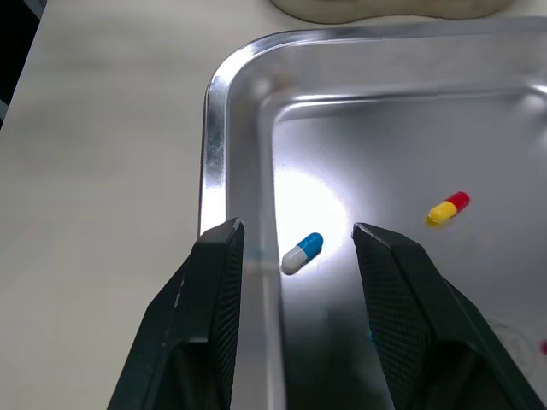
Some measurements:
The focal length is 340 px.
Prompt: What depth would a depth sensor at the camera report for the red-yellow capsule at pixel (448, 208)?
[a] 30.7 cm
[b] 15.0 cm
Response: b

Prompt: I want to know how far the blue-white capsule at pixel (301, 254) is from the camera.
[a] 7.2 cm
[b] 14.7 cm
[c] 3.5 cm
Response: b

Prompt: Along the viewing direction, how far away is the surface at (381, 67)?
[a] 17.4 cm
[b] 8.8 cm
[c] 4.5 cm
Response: a

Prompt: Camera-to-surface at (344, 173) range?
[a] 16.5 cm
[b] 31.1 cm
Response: a

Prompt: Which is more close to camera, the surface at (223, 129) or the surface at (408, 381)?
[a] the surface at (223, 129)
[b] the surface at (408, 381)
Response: b

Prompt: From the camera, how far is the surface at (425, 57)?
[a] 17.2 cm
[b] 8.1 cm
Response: a

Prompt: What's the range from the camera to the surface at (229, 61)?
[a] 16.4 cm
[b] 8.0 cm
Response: a

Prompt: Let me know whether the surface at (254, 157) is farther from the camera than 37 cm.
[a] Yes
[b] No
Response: b

